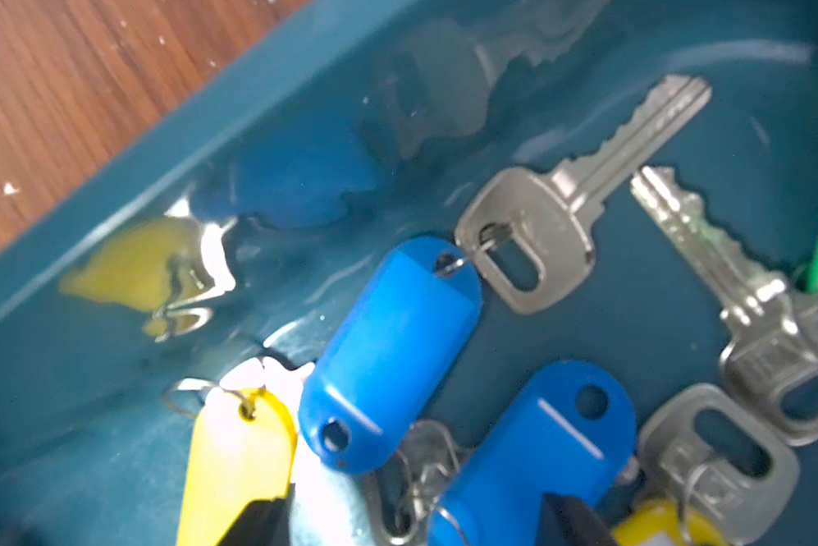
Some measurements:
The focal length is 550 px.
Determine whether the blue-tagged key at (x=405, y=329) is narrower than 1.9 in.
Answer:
yep
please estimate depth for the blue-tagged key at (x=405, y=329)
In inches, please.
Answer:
4.1
